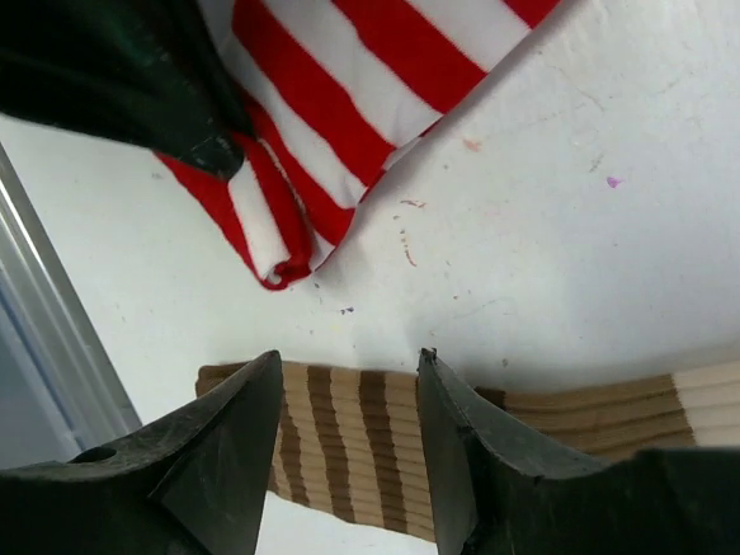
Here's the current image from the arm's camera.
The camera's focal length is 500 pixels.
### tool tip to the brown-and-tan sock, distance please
3.2 in

